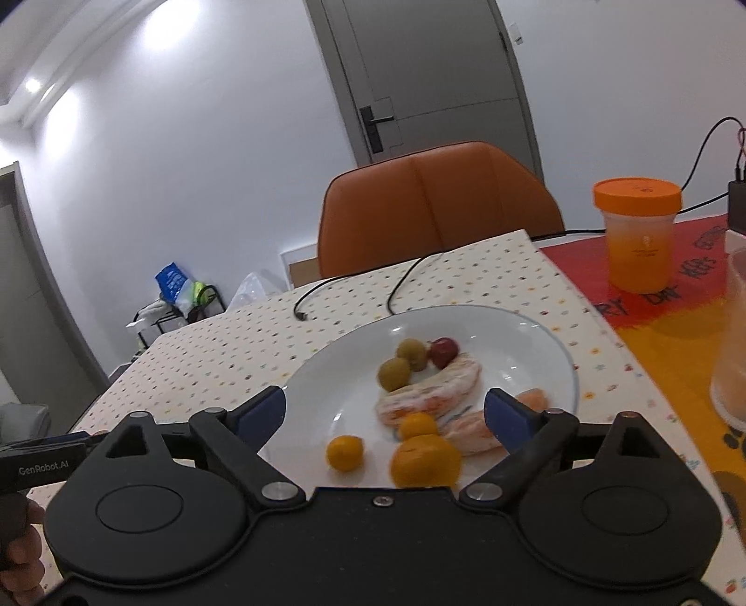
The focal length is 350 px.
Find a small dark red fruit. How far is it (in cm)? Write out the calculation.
Pixel: (444, 348)
Edge pixels: (431, 361), (453, 340)
Apparent size = √((453 - 431)² + (361 - 340)²) = 30 px
Actual size ≈ 2.4 cm
Distance from the camera = focal length · actual size / apparent size = 350 · 2.4 / 30 = 28.0 cm
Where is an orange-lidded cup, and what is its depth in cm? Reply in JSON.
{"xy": [638, 209], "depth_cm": 24.7}
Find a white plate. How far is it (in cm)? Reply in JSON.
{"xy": [332, 392], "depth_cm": 27.3}
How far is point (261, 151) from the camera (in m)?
1.546
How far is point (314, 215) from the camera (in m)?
1.693
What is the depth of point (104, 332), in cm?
210.7
